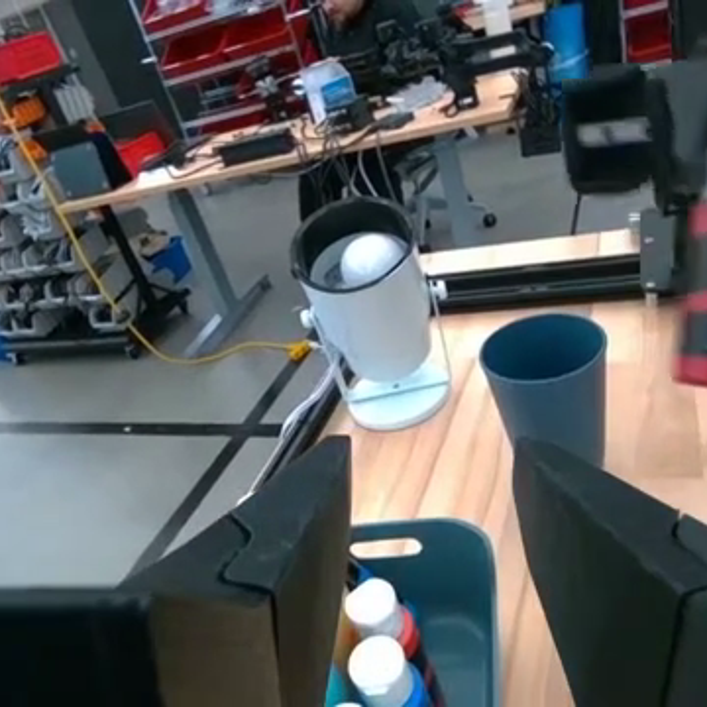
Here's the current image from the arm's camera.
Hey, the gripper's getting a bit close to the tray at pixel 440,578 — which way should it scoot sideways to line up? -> right
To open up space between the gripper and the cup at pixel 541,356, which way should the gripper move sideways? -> left
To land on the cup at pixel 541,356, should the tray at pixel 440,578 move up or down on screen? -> up
